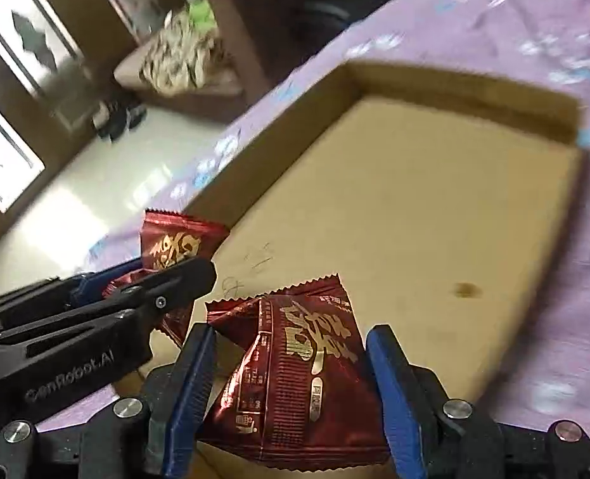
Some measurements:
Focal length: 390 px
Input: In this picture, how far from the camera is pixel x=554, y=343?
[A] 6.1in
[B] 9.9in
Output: A
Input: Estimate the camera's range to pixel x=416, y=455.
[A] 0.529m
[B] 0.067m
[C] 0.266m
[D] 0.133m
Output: B
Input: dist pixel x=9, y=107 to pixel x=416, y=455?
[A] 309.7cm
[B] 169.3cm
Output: A
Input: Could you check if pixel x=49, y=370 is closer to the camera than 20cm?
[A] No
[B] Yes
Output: B
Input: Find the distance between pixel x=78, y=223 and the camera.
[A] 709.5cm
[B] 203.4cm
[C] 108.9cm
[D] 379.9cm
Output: B
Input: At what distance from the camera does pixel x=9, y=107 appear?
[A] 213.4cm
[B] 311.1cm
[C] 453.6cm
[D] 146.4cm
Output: A
